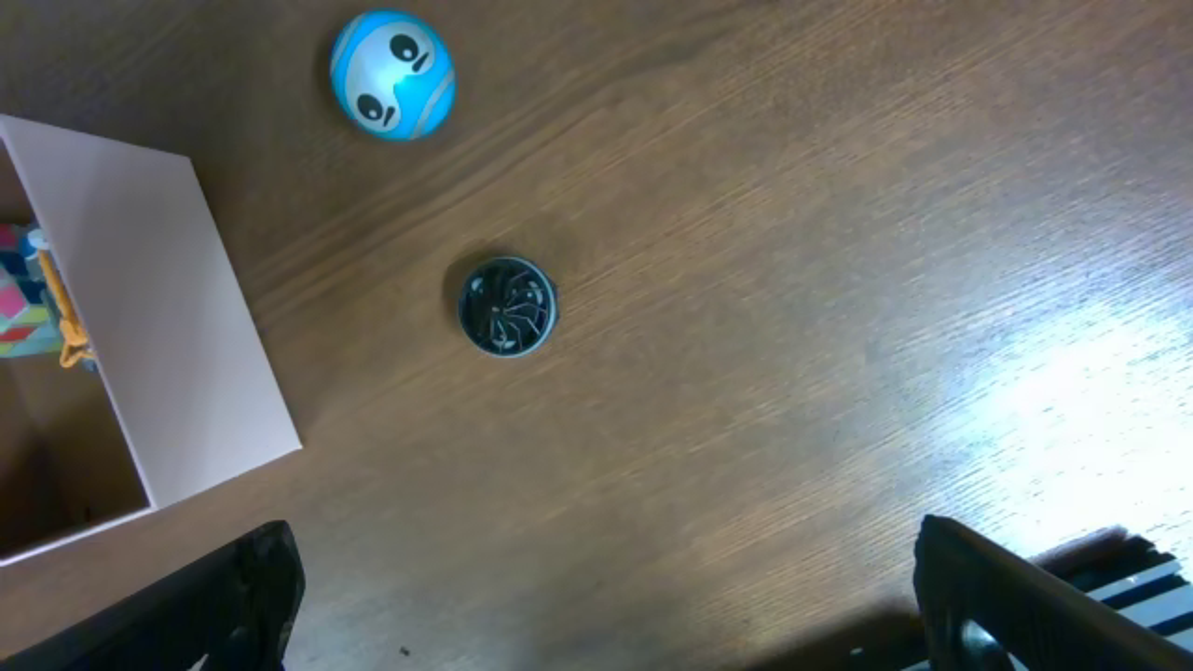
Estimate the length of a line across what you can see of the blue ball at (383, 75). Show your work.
Real span ≈ 5.7 cm
Edges: (330, 75), (453, 75)
Span in the image = 453 − 330 = 123 px
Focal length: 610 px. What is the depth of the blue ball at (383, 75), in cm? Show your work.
Distance = focal length × real span ÷ span in the image = 610 × 5.7 ÷ 123 = 28.3 cm
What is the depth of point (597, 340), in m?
0.333
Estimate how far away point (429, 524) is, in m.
0.361
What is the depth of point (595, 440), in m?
0.339
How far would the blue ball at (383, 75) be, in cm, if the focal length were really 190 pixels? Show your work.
Distance = focal length × real span ÷ span in the image = 190 × 5.7 ÷ 123 = 8.8 cm
